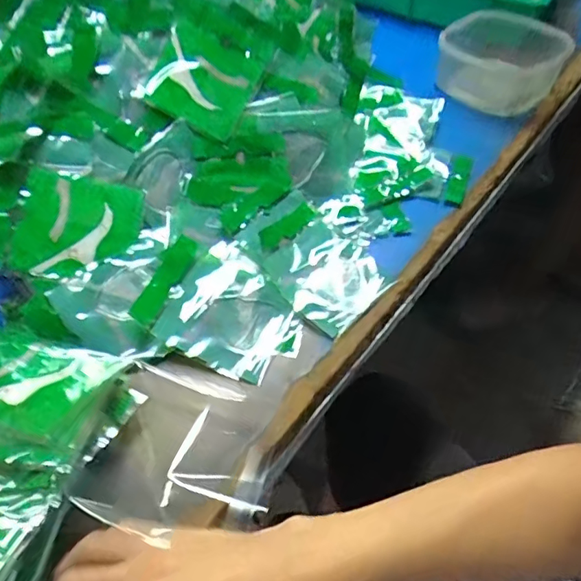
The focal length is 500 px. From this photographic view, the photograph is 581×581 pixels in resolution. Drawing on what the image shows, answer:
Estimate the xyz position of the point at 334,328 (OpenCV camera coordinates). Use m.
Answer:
(0.041, 0.035, 0.462)

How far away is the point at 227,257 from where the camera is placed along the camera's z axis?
503 mm

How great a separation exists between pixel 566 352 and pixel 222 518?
1297mm

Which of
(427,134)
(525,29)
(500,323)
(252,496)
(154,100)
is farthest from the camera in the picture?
(500,323)

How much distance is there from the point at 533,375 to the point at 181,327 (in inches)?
41.70

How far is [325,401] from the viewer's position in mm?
448

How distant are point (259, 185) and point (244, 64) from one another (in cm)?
13.9

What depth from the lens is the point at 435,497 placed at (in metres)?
0.325

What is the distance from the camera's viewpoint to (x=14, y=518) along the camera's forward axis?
0.303 metres

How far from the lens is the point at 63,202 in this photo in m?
0.465

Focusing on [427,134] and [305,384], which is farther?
[427,134]

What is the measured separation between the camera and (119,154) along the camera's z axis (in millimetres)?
496

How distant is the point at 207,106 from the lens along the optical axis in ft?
1.780

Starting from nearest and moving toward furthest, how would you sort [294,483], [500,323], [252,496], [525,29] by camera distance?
1. [252,496]
2. [525,29]
3. [294,483]
4. [500,323]

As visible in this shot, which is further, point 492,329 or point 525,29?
point 492,329

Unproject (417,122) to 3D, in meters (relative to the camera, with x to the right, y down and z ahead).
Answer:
(0.167, -0.220, 0.653)

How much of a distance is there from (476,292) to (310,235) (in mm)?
993

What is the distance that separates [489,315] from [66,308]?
1.231 meters

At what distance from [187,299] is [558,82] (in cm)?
60.0

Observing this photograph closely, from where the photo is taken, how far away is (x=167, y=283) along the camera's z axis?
47.0 cm

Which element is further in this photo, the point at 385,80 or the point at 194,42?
the point at 385,80

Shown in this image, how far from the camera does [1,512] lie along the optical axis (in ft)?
0.999

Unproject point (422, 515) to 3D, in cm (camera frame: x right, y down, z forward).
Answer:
(8.3, 14.1, 31.3)
